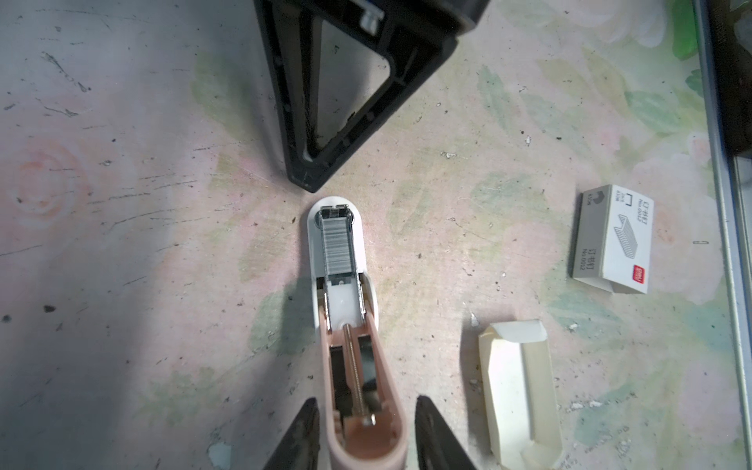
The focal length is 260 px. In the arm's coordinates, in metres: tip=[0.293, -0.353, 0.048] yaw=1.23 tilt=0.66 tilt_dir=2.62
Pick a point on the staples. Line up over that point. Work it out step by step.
Staples: pixel (338, 244)
Where the gripper would land: (363, 409)
Gap right in the picture ≈ -0.009 m
Gap up in the picture ≈ 0.061 m
Picture right, in the arm's axes = (cos(yaw), sin(yaw)) = (cos(1.23), sin(1.23)) = (0.334, 0.942)
Picture up, in the arm's axes = (-sin(yaw), cos(yaw)) = (-0.942, 0.334)
Move = gap right · picture right + gap up · picture up = -0.009 · (0.334, 0.942) + 0.061 · (-0.942, 0.334) = (-0.060, 0.012) m
Target = tip + move = (0.293, -0.353) + (-0.060, 0.012) = (0.233, -0.341) m
Length of the move = √((-0.060)² + 0.012²) = 0.061 m
Lined up already (within 0.02 m)? 0.061 ≥ 0.02, so no
